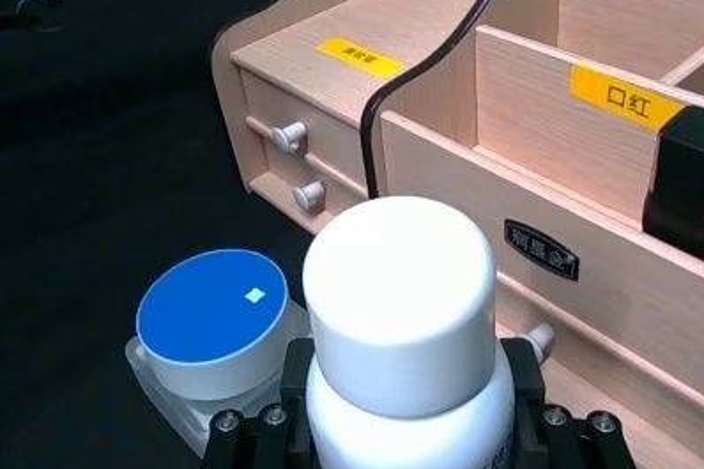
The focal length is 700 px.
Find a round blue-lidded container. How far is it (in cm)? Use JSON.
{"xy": [211, 322], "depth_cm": 24.0}
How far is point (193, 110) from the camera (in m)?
0.47
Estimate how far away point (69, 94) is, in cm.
50.5
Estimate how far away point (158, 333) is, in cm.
23.8
